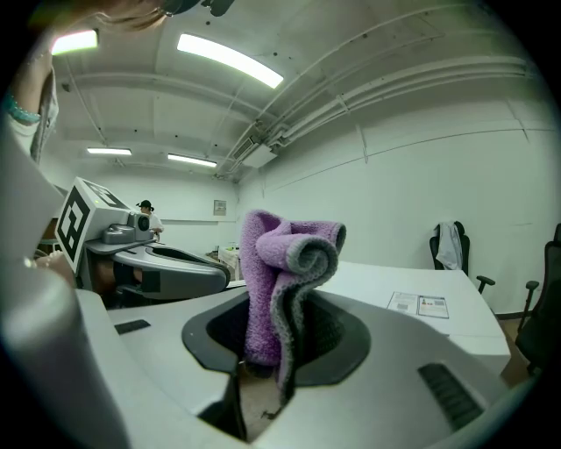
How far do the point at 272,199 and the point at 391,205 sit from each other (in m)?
2.490

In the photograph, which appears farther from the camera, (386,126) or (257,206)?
(257,206)

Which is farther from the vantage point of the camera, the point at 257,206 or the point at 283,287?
the point at 257,206

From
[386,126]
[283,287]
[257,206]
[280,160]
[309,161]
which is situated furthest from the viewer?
[257,206]

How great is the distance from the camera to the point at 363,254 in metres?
1.625

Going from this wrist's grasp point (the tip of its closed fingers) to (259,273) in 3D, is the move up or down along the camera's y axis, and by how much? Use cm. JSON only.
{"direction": "up", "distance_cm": 2.1}

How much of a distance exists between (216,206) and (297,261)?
4.834 metres

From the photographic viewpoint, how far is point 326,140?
82.69 inches

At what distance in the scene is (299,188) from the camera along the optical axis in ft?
8.493

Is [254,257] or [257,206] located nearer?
[254,257]

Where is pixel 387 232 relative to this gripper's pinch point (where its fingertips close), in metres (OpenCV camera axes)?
(1.344, 0.063, 1.289)

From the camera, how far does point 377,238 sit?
1.496 m

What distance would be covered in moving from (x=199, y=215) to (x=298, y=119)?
3.883 m

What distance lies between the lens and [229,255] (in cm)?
215.2

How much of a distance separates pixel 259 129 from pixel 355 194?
2.206 metres

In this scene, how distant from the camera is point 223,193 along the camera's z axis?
4.479 metres

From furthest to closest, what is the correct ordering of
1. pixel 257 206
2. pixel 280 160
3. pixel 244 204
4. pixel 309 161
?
pixel 244 204 > pixel 257 206 > pixel 280 160 > pixel 309 161

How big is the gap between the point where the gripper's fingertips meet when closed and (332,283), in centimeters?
20.8

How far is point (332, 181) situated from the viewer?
80.12 inches

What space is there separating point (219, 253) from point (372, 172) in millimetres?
3031

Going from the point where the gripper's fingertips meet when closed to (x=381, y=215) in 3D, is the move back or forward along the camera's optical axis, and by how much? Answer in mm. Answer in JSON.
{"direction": "forward", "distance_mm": 1358}

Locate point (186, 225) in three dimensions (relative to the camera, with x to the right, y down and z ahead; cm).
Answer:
(-298.1, 7.1, 368.5)

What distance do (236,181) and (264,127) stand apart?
9.091ft

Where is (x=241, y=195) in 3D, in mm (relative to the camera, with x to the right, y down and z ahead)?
(-1414, -1026, 4627)

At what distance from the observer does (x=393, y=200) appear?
1353 millimetres

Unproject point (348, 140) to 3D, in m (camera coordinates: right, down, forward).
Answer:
(1.085, -1.329, 1.796)

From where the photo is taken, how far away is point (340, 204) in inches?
75.80
